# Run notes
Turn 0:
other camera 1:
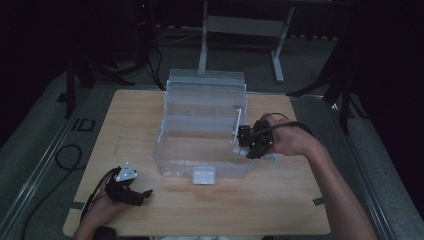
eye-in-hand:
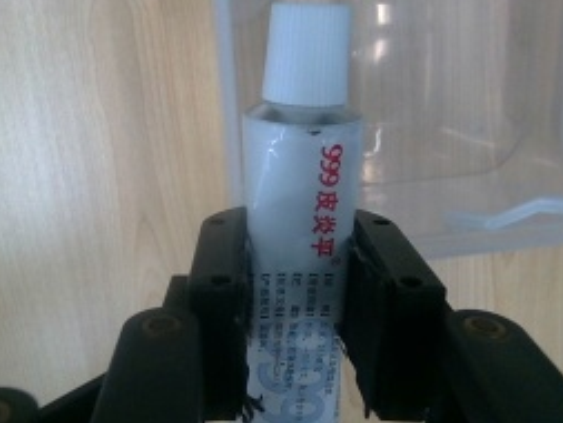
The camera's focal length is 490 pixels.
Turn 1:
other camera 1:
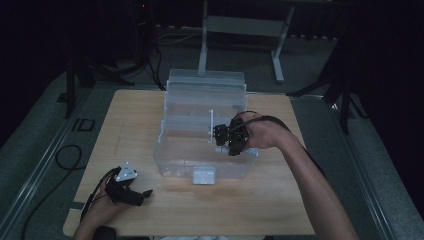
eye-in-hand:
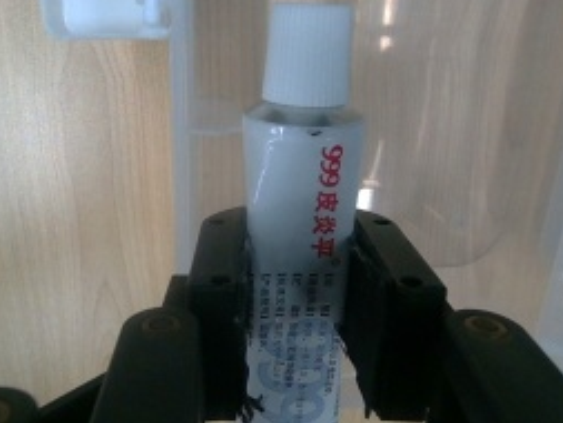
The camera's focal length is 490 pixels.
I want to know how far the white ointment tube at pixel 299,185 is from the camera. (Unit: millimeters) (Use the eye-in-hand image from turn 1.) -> around 87 mm
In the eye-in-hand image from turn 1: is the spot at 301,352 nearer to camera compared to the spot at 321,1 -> yes
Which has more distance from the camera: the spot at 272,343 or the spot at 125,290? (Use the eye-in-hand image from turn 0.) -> the spot at 125,290
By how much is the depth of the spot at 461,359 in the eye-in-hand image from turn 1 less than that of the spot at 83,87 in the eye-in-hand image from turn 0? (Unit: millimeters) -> 175 mm
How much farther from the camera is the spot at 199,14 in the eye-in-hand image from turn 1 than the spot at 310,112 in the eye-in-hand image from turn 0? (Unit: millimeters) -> 135 mm
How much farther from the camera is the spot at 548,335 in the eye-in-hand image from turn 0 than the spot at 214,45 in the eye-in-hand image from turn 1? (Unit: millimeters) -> 116 mm
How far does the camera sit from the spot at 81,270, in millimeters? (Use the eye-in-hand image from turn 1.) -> around 250 mm
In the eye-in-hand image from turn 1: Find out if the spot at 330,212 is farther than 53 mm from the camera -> yes
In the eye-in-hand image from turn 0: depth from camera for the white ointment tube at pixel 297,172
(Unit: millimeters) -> around 85 mm
